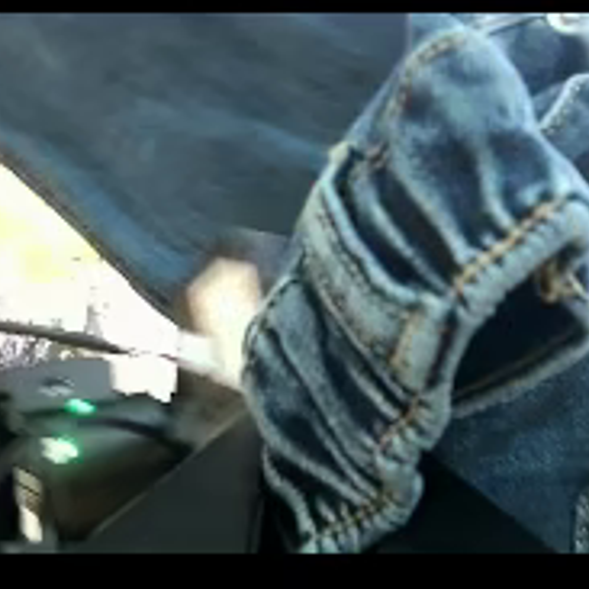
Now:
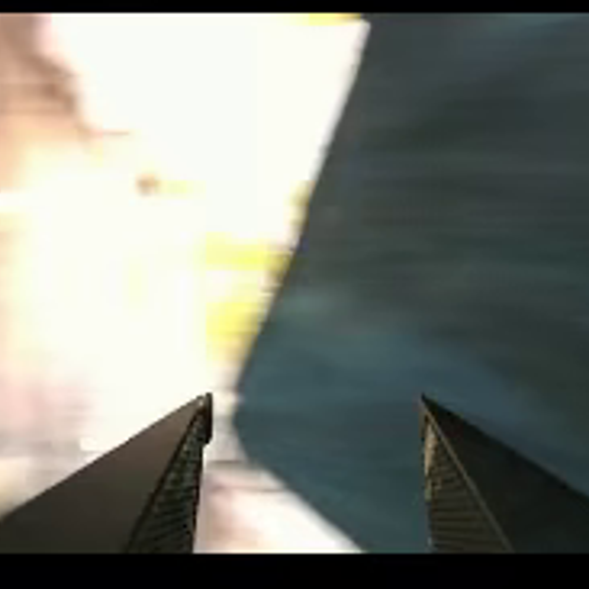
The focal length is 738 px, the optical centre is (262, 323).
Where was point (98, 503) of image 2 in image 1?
on the gripper
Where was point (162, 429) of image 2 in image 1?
on the gripper
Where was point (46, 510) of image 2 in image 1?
on the gripper
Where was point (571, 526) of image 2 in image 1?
on the gripper
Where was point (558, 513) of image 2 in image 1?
on the gripper
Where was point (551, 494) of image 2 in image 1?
on the gripper
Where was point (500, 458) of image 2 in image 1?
on the gripper
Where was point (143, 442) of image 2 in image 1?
on the gripper
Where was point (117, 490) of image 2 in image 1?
on the gripper
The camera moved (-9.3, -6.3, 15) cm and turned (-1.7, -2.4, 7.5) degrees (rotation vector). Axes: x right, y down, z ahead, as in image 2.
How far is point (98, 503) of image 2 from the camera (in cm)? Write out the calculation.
In image 1: it moves with the camera, so can't triangulate
Depth by eye: about 11.7 cm
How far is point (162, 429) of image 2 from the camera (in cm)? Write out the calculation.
In image 1: it moves with the camera, so can't triangulate
Depth by eye: about 15.1 cm
